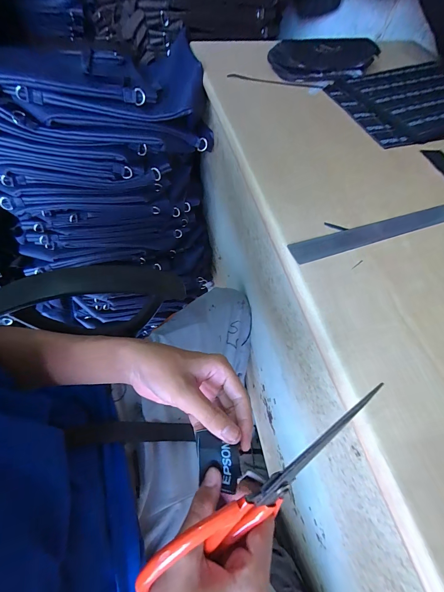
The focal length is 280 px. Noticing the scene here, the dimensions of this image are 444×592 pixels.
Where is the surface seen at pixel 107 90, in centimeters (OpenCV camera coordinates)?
(-22.1, -39.7, 54.1)

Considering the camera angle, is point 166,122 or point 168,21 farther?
point 168,21

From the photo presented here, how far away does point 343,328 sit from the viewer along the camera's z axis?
275 millimetres

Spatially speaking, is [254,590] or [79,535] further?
[79,535]

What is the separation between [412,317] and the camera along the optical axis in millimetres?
287

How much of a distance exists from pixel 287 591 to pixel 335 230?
621 mm

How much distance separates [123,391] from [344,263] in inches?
13.97

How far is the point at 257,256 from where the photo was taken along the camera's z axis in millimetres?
488

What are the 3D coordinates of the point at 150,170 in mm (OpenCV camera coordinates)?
(-152, -266, 592)

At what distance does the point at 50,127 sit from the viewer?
52.5cm

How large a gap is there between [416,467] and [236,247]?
0.520 m

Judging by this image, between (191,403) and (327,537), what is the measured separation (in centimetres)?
37.0

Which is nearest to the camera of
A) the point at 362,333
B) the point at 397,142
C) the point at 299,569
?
the point at 362,333

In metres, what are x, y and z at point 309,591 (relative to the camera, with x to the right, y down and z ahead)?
(0.157, 0.532, 0.504)

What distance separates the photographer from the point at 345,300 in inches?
11.52

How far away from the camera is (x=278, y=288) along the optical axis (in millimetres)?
424

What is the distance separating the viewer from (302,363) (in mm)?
388

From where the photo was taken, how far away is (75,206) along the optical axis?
0.619m

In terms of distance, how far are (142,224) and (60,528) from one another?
0.608 m

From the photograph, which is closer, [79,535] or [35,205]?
[79,535]

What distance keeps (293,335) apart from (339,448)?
145 millimetres

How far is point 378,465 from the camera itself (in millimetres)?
219

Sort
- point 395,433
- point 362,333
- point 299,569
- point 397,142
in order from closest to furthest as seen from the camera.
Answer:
point 395,433 < point 362,333 < point 397,142 < point 299,569
